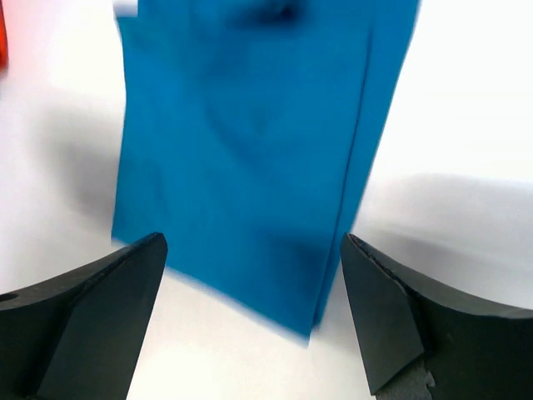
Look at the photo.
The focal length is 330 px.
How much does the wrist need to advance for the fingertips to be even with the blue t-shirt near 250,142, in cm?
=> 11.3 cm
